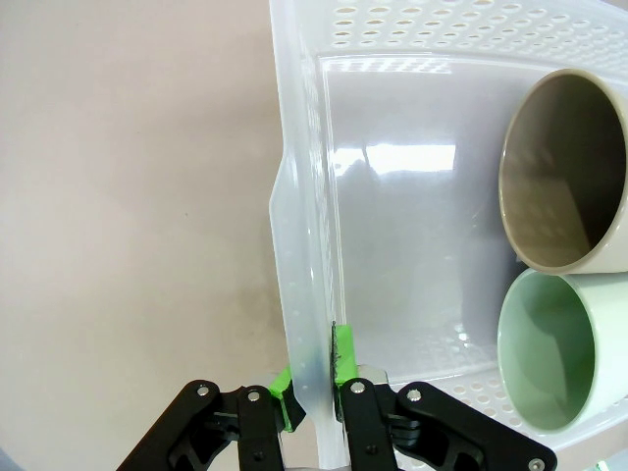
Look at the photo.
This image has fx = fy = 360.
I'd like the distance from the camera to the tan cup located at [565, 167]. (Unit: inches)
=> around 6.1 inches
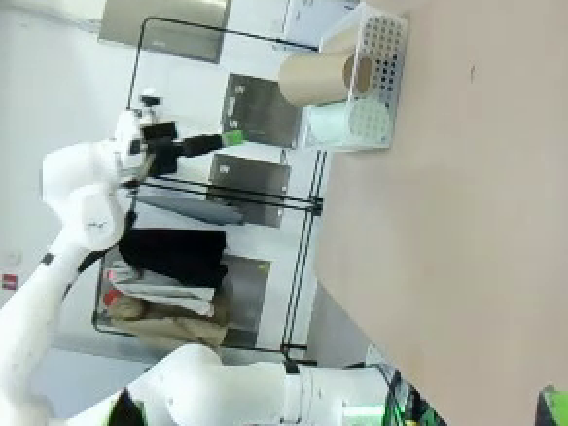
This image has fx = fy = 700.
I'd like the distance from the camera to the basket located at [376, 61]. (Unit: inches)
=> around 39.2 inches
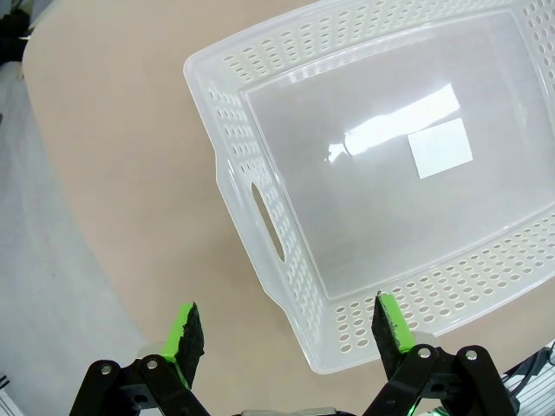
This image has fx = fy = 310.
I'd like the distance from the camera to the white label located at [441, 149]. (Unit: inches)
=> around 8.6 inches
